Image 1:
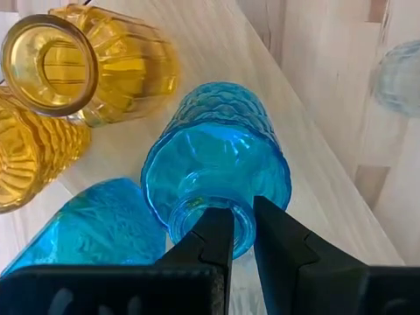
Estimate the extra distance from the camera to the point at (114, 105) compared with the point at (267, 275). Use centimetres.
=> Around 3.9 cm
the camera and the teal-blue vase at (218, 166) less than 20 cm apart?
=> Yes
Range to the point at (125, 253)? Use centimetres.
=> Around 15.5 cm
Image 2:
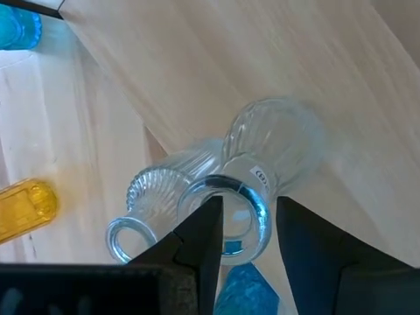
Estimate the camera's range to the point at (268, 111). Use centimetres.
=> Around 21.1 cm
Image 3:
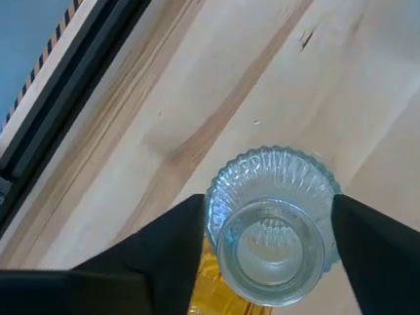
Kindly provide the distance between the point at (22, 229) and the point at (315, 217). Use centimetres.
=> Around 23.9 cm
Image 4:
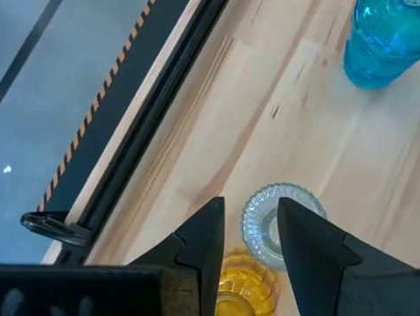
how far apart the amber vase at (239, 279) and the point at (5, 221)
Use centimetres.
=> Around 155.4 cm
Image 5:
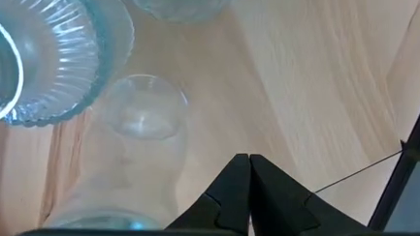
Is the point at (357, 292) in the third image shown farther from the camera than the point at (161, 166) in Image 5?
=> No
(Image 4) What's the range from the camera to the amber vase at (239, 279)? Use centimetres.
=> Around 18.3 cm
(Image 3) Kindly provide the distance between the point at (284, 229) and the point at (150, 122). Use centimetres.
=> Around 15.4 cm
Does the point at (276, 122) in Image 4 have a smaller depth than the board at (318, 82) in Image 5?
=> No
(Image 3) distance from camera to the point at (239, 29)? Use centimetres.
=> Around 21.1 cm
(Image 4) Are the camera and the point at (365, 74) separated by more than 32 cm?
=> No
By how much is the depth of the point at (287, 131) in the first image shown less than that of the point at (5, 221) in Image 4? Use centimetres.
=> 115.7 cm
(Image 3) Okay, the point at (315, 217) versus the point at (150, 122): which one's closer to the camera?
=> The point at (315, 217)
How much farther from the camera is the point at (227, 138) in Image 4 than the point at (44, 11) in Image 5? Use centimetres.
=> 20.0 cm
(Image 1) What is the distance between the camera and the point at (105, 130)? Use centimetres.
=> Around 22.8 cm
